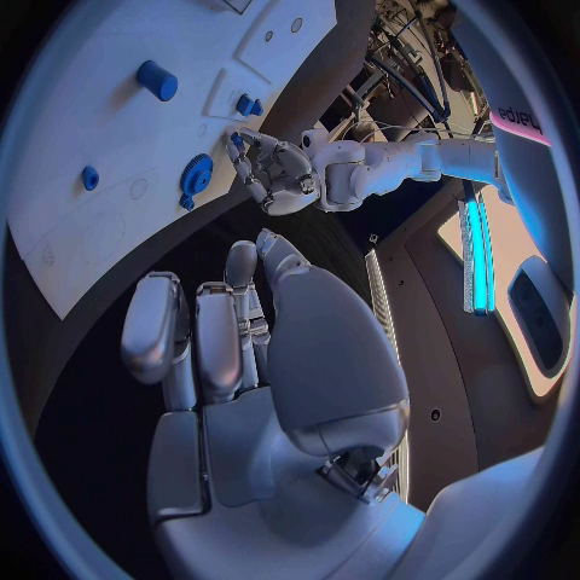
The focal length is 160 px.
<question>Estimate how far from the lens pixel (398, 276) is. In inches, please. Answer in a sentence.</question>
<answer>From the viewpoint of this photo, pixel (398, 276) is 75.3 inches away.</answer>
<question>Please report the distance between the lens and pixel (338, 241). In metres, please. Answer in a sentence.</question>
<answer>The depth of pixel (338, 241) is 2.057 metres.</answer>
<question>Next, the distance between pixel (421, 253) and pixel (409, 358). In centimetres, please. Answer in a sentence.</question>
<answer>The actual distance between pixel (421, 253) and pixel (409, 358) is close to 121.4 centimetres.</answer>
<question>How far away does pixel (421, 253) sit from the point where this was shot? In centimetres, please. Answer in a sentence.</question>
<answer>The camera is separated from pixel (421, 253) by 175.0 centimetres.</answer>
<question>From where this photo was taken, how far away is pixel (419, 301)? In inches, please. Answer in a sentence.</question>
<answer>Pixel (419, 301) lies at roughly 58.5 inches from the camera.</answer>
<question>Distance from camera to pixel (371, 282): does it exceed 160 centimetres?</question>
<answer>Yes.</answer>
